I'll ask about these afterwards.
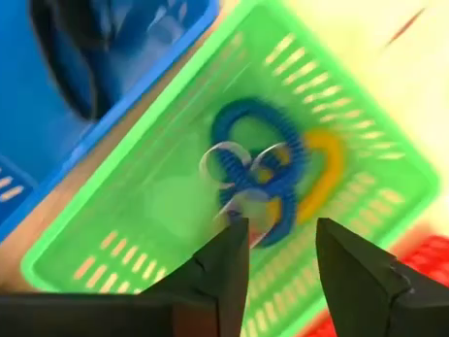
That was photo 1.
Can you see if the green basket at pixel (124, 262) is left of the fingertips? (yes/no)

Yes.

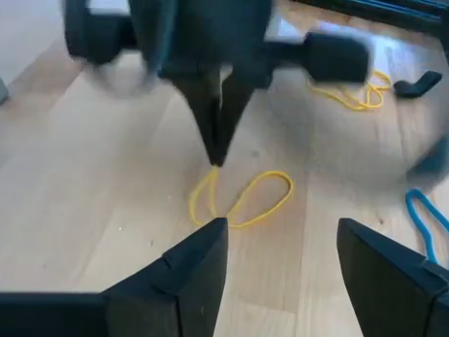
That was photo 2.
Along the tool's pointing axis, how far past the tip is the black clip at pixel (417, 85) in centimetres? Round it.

28

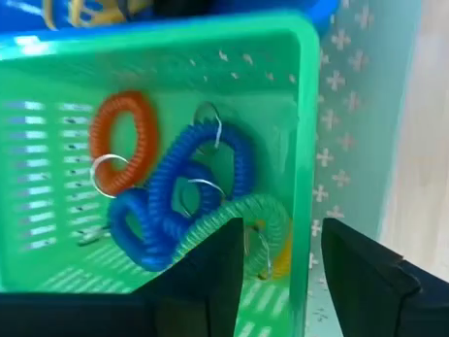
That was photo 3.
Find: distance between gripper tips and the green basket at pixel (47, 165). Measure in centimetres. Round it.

23

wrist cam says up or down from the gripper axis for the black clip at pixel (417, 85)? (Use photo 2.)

up

